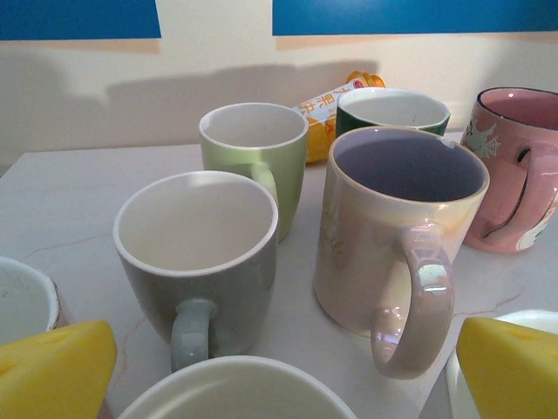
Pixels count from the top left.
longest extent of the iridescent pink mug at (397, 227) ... 5.4 in.
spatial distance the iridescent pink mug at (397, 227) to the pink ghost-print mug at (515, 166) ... 5.5 in.
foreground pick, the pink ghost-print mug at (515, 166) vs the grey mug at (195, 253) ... The grey mug.
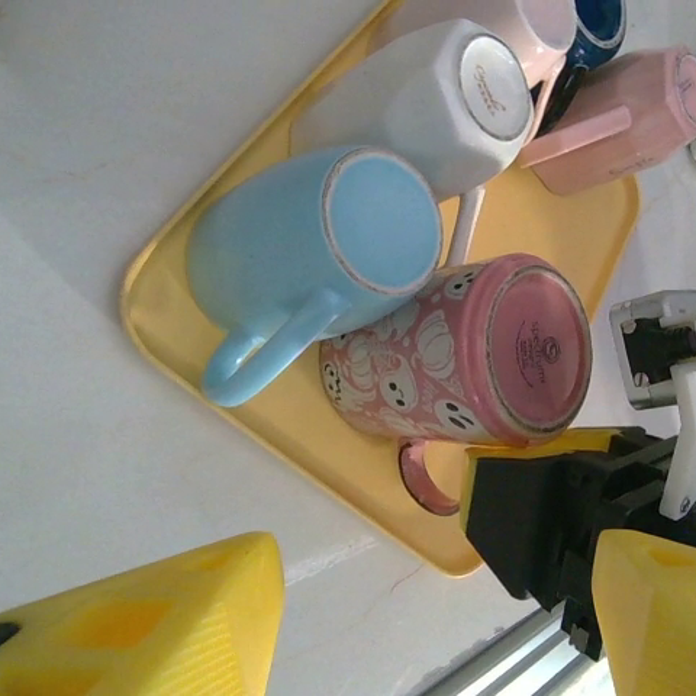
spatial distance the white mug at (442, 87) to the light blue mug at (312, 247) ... 3.5 in.
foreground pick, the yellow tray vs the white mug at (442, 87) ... The white mug.
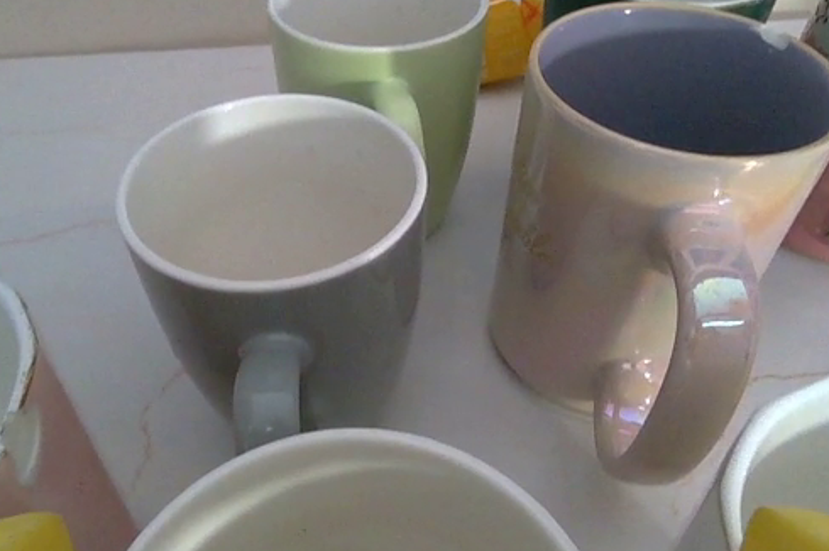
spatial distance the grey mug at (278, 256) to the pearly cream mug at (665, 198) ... 4.6 in.
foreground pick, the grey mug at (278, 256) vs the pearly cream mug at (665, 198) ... The pearly cream mug.
